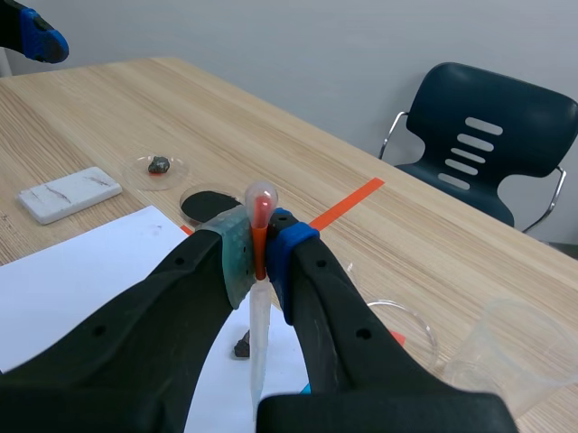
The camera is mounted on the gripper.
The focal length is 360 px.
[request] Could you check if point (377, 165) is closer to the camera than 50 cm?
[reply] no
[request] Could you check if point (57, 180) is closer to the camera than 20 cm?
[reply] no
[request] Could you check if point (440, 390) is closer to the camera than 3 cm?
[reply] no
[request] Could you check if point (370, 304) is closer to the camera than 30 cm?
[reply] no
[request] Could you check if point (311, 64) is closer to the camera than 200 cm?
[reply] yes
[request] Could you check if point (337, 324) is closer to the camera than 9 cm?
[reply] yes
